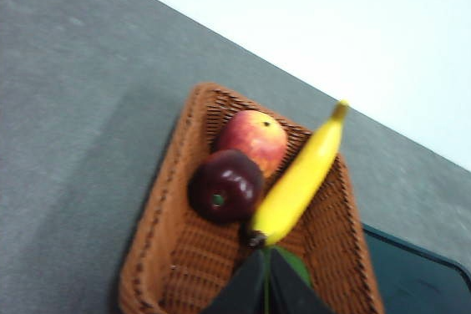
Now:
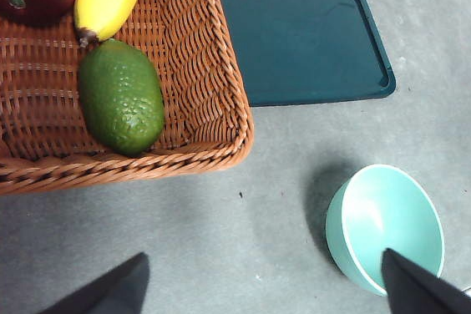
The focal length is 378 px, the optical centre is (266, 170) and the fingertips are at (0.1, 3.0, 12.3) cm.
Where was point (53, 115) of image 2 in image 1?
[205, 298]
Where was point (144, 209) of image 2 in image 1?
out of view
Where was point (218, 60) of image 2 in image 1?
[361, 287]
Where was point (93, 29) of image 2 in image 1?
[266, 233]
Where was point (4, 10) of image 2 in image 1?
[201, 205]
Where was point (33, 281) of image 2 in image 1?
out of view
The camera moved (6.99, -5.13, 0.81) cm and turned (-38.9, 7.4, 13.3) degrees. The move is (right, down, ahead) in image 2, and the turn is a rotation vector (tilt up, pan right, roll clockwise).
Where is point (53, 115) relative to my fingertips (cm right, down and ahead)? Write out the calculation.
In image 1: (205, 298)
Lens distortion: small
Without the rotation = (205, 298) rotated by (38.9, -7.4, -13.3) degrees = (153, 50)
Disparity in x = 153 - 53 = 100 px
Pixels from centre = 153 - 266 = -113 px
Depth = (focal length · move right - pixels from centre · move ahead) / disparity = (378 · 6.99 - (-113) · 0.81) / 100 = (2642.22 - (-91.53)) / 100 = 2733.75 / 100 = 27.3 cm
Right of the camera ≈ -15.2 cm
Down from the camera ≈ -3.9 cm
From the fingertips = (right, down, depth) - fingertips = (-15.2, -3.9, 27.3) - (0.1, 3.0, 12.3) = (-15.3, -6.9, 15.0) cm
Is that point where the fingertips would close? no
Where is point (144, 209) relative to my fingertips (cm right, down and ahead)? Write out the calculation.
In image 1: out of view, so can't triangulate
Estimated depth ≈ 29.4 cm
Right of the camera = (x - centre x) · depth / focal length = (144 - 266) · 29.4 / 378 = -9.5 cm
Down from the camera = (y - centre y) · depth / focal length = (209 - 170) · 29.4 / 378 = 3.0 cm
From the fingertips = (right, down, depth) - fingertips = (-9.5, 3.0, 29.4) - (0.1, 3.0, 12.3) = (-9.6, 0.0, 17.1) cm
Is that point where the fingertips would close? no
